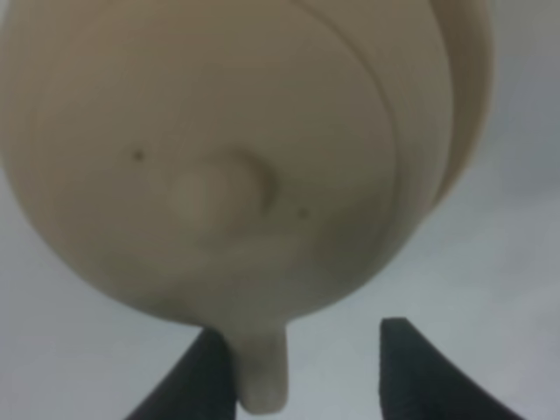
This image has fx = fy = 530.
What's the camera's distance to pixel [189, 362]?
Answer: about 9.7 cm
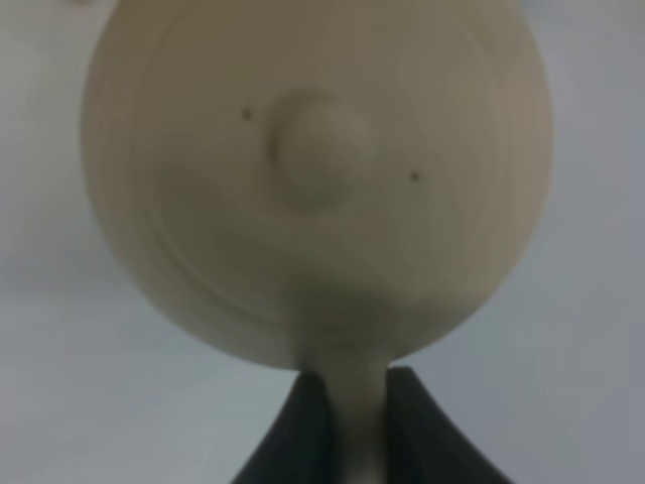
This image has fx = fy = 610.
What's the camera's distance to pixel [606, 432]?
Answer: about 30.0 cm
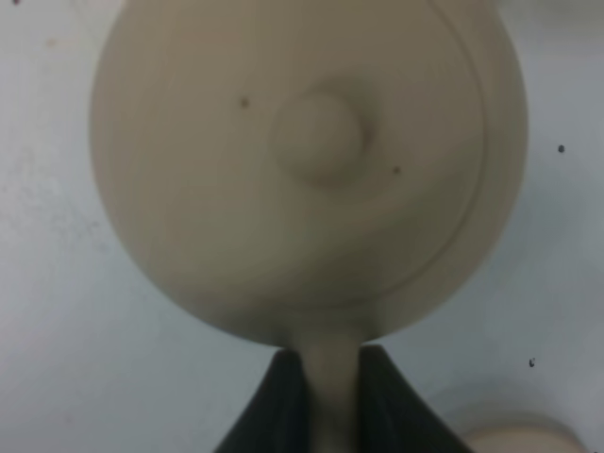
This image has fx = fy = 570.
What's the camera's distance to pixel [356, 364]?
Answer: about 10.7 cm
